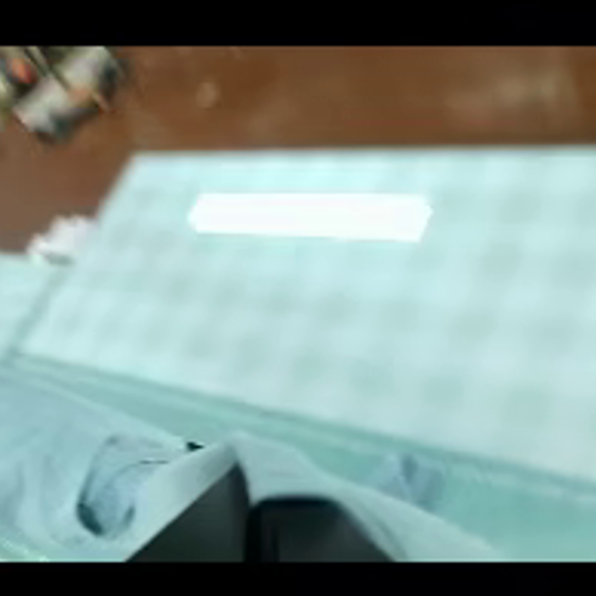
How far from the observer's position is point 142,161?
109.0 cm

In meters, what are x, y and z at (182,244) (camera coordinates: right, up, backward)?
(-0.156, 0.073, -0.953)

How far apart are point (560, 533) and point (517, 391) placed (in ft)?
0.430

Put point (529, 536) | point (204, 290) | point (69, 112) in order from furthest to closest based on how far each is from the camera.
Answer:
point (69, 112) → point (204, 290) → point (529, 536)

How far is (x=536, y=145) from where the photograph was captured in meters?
0.803

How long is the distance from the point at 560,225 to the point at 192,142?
0.558 m

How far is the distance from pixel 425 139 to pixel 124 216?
0.446 m

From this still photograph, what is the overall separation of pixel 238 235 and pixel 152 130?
0.314 meters

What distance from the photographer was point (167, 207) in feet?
3.309

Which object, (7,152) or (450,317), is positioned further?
(7,152)

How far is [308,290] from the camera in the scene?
0.820 m

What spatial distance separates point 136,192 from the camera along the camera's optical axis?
1056 millimetres

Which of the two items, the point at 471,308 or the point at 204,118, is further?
the point at 204,118

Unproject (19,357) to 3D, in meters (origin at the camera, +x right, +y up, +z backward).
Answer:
(-0.389, -0.083, -0.961)

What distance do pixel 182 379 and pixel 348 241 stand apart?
255mm

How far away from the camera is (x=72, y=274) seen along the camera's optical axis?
1.012m

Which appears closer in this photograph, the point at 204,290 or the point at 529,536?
the point at 529,536

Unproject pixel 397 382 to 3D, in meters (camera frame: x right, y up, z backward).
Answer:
(0.099, -0.085, -0.707)

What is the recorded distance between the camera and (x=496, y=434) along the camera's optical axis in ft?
2.098

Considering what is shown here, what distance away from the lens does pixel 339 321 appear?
77.8 centimetres

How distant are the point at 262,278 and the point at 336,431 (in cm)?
23.6

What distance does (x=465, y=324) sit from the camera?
2.343 ft

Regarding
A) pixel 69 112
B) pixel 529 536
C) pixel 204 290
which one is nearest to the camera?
pixel 529 536
